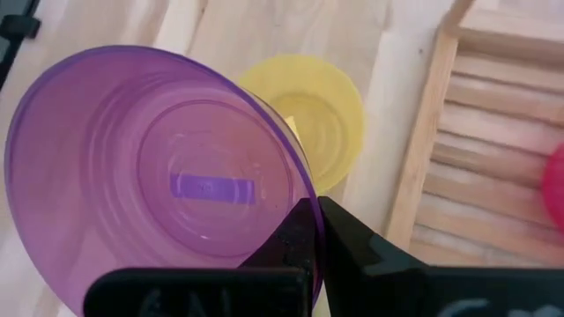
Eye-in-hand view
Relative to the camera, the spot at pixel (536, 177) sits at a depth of 218 mm.
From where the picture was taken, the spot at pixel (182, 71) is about 104 mm away.
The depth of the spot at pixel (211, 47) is 298 mm.
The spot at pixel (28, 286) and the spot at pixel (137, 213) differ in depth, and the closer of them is the spot at pixel (137, 213).
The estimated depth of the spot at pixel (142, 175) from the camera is 136 mm.
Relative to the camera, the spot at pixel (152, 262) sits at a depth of 135 mm.
